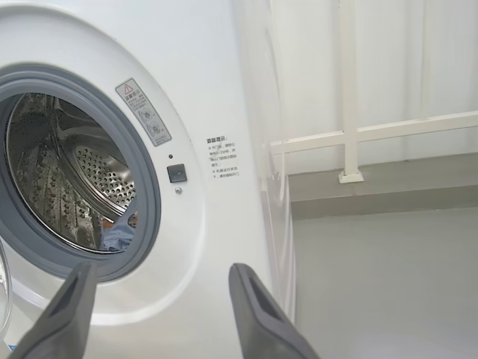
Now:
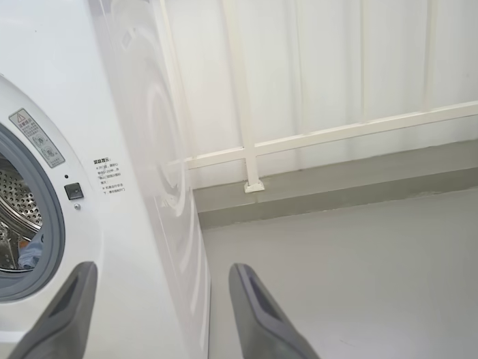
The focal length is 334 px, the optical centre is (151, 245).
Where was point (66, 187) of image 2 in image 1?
[169, 168]
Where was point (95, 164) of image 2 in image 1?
[208, 143]
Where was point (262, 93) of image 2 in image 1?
[372, 70]
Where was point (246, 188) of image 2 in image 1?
[341, 178]
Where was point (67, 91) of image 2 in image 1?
[187, 57]
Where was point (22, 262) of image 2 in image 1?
[107, 244]
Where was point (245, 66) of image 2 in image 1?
[354, 39]
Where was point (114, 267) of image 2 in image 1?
[210, 259]
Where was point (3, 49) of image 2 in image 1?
[120, 9]
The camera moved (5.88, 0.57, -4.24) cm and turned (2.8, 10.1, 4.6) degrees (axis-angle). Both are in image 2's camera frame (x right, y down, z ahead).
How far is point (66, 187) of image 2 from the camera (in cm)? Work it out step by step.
Same point in image 1: (169, 168)
Lens distortion: small
With the camera's turn undone = (169, 168) rotated by (-2.8, -10.1, -4.6) degrees = (104, 186)
Parallax in x = 104 - 66 = 38 px
Pixels from centre = 104 - 151 = -47 px
Depth = (focal length · move right - pixels from centre · move ahead) / parallax = (334 · 5.88 - (-47) · (-4.24)) / 38 = (1963.92 - 199.28) / 38 = 1764.64 / 38 = 46.4 cm
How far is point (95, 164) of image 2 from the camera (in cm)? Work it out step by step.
Same point in image 1: (208, 143)
Lens distortion: small
With the camera's turn undone = (208, 143) rotated by (-2.8, -10.1, -4.6) degrees = (141, 160)
Parallax in x = 141 - 95 = 46 px
Pixels from centre = 141 - 151 = -10 px
Depth = (focal length · move right - pixels from centre · move ahead) / parallax = (334 · 5.88 - (-10) · (-4.24)) / 46 = (1963.92 - 42.4) / 46 = 1921.52 / 46 = 41.8 cm
